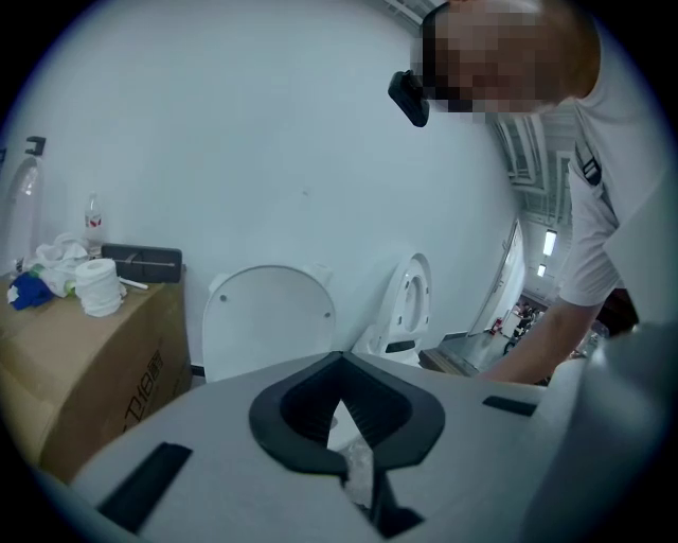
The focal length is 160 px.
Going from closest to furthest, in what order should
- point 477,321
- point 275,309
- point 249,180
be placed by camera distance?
point 275,309, point 249,180, point 477,321

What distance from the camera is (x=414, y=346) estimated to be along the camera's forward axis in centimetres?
90.2

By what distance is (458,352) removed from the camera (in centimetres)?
146.8

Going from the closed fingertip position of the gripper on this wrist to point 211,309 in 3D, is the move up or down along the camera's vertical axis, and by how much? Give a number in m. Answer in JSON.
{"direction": "down", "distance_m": 0.035}

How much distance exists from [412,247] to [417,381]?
0.940 m

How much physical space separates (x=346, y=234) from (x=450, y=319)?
1.574 meters

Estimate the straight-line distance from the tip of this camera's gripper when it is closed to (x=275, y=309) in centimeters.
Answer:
31.9

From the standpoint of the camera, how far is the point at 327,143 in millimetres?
540

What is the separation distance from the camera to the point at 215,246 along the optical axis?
503 mm

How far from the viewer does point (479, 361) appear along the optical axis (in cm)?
137.8

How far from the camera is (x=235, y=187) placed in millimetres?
468

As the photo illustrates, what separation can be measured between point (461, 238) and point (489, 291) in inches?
63.60

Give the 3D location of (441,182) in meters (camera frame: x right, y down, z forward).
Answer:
(0.635, -0.563, 0.843)

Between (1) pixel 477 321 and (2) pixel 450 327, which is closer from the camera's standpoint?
(2) pixel 450 327

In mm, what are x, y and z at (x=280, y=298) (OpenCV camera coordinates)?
(-149, 67, 375)

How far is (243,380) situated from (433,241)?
115.1 cm

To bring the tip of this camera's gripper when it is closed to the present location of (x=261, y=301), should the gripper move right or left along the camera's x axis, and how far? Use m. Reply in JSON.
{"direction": "left", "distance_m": 0.200}

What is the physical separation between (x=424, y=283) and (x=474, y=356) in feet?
5.191

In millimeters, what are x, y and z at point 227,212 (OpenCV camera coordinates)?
(-409, -212, 486)

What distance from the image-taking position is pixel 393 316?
70.4cm

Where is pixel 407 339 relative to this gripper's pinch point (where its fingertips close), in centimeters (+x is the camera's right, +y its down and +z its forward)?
(36.6, 33.4, 71.6)

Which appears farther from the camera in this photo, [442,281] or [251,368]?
[442,281]

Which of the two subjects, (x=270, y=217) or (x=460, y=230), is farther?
(x=460, y=230)

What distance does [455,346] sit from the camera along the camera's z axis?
5.308ft

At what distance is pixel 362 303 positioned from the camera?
2.888ft

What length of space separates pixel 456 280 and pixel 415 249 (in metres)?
0.717

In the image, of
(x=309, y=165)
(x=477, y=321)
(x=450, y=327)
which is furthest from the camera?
(x=477, y=321)
